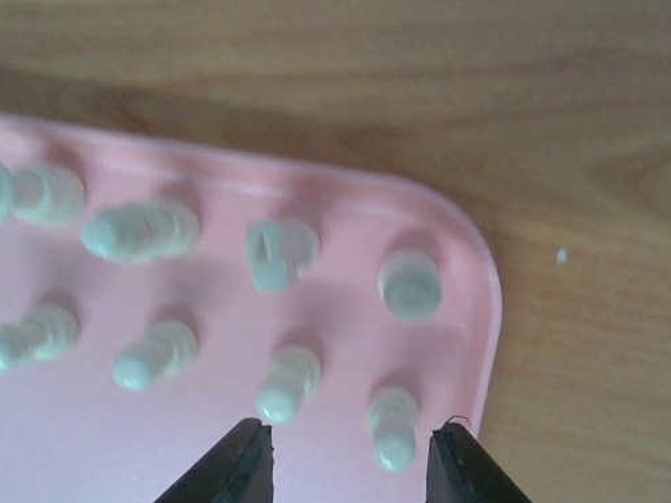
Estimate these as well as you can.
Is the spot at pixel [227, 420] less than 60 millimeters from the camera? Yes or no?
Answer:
no
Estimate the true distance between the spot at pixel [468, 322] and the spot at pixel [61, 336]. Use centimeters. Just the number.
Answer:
11.6
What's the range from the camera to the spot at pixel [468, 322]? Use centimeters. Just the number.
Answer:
14.6
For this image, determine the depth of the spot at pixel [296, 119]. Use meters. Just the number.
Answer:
0.151
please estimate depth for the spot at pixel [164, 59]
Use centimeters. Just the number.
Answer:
15.4
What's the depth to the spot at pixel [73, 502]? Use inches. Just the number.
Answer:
6.4
